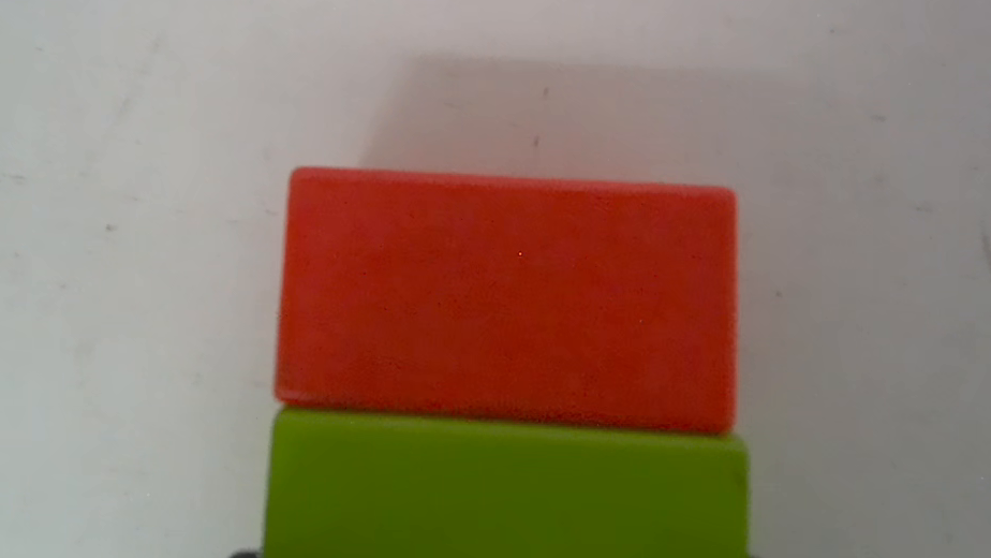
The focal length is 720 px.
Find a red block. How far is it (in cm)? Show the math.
Position in the image: (508, 300)
Opposite edges: (282, 287), (737, 312)
Size in pixels = sqrt((737 - 282)**2 + (312 - 287)**2) = 456 px
True size ~ 5.7 cm
Distance = focal length * true size / size in pixels = 720 * 5.7 / 456 = 9.0 cm
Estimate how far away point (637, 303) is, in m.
0.090
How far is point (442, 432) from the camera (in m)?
0.088
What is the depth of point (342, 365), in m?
0.090
